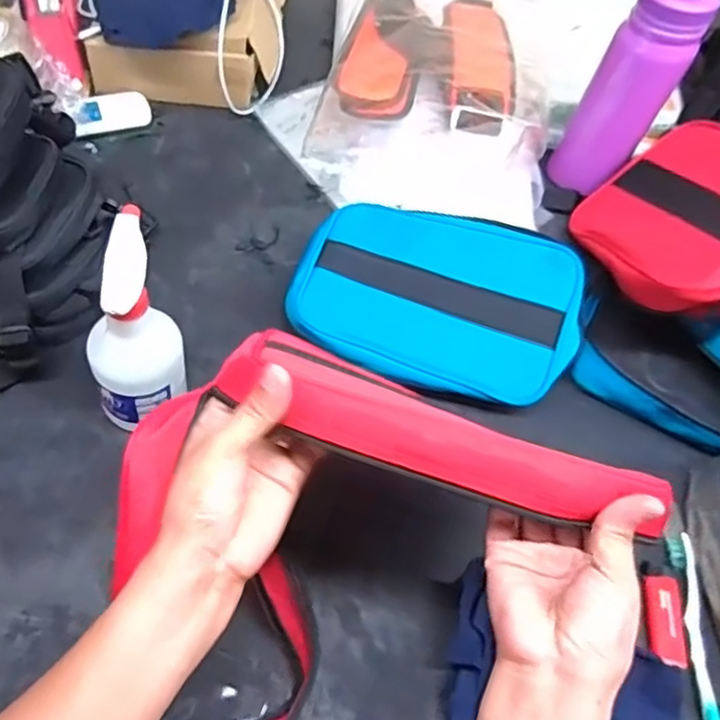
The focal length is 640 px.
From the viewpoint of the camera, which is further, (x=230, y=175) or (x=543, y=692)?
(x=230, y=175)

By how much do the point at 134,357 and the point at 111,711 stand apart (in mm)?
269

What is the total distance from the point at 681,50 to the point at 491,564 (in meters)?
0.586

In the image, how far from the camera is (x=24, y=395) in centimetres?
54.4

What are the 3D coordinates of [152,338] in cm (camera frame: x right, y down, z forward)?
(-17.0, -1.6, 48.8)

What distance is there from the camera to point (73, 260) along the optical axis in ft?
1.831

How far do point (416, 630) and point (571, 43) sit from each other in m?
0.772

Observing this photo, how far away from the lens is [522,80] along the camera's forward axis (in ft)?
2.721

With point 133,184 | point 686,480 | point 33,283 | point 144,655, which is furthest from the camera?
point 133,184

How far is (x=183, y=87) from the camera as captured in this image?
31.91 inches

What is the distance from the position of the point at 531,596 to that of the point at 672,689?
0.777ft

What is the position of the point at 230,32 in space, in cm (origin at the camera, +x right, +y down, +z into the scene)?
(-16.5, -38.4, 77.1)

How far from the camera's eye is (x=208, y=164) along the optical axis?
78.1cm

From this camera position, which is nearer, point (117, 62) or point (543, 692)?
point (543, 692)

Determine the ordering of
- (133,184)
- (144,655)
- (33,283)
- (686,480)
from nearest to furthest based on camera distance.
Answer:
(144,655) → (33,283) → (686,480) → (133,184)

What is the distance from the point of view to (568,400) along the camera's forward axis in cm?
66.6

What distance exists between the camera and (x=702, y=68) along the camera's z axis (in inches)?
36.02

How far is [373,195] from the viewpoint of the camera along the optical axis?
0.759 m

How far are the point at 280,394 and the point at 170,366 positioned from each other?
214 millimetres

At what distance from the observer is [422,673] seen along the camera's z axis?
0.479m

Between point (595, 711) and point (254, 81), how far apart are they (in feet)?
2.597

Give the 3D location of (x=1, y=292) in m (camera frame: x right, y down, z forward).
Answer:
(-0.317, -0.058, 0.511)

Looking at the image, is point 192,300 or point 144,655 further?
point 192,300
